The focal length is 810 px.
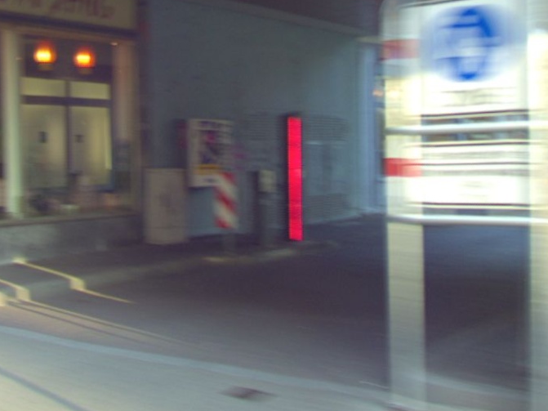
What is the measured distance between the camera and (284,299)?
821 centimetres

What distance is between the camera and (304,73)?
51.2 ft

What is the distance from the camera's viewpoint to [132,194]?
11791 mm

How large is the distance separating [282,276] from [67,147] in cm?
736

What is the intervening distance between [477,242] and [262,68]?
14.8 ft

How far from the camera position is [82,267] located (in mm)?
9632

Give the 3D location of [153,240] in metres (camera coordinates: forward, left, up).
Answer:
(11.84, 1.78, -0.50)

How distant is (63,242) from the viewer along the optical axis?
10527 mm

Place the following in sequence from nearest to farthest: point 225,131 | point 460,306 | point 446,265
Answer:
1. point 460,306
2. point 446,265
3. point 225,131

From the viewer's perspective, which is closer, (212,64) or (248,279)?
(248,279)

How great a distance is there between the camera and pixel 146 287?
29.8ft

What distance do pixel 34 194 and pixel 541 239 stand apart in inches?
321

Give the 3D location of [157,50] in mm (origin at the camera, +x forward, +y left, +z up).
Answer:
(12123, 1758, 2278)

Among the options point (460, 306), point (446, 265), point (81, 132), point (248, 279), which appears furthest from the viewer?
point (81, 132)

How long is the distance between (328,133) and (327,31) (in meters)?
1.95

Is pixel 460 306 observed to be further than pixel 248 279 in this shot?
No

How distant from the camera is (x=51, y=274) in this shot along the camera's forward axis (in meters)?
9.30

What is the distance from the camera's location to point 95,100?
18.7 m

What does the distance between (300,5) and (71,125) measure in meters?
5.27

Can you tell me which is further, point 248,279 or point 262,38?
point 262,38

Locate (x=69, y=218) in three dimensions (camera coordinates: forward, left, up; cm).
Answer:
(1064, 274, -18)

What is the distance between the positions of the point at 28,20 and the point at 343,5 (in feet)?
17.6

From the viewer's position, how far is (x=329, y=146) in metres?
16.4
